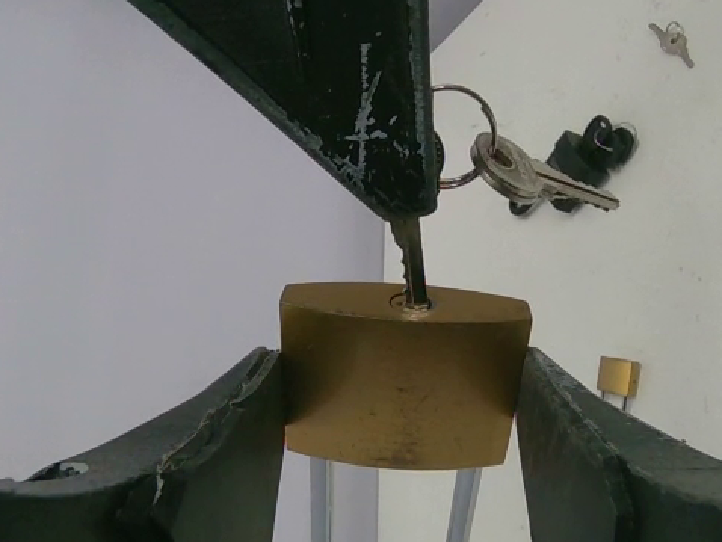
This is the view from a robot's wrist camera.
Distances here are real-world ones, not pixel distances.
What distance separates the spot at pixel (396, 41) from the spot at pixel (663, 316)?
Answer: ~37.1 centimeters
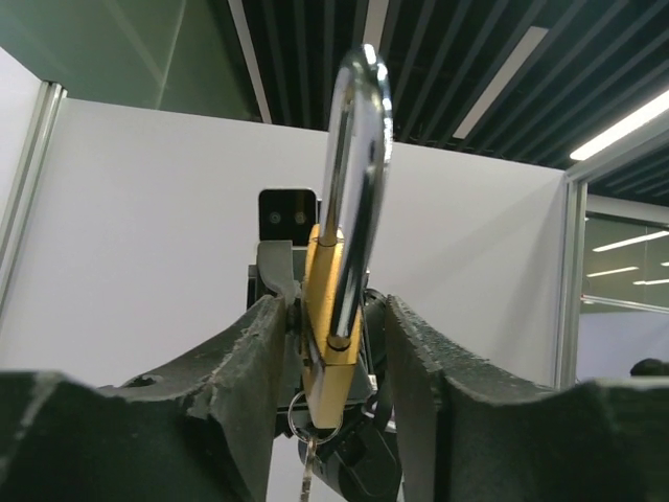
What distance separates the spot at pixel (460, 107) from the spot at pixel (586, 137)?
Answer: ~87.8 centimeters
